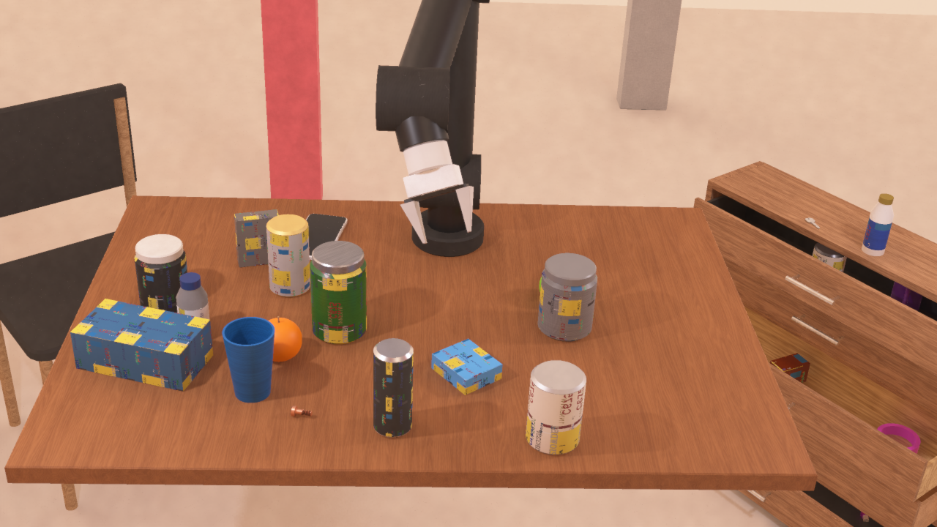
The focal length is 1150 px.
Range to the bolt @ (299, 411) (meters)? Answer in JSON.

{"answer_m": 1.60}

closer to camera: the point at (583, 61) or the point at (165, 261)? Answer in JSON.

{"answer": "point at (165, 261)"}

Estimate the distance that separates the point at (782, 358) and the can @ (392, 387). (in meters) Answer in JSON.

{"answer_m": 1.53}

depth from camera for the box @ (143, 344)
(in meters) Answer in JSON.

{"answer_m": 1.63}

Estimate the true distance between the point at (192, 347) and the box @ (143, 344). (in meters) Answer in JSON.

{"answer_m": 0.07}

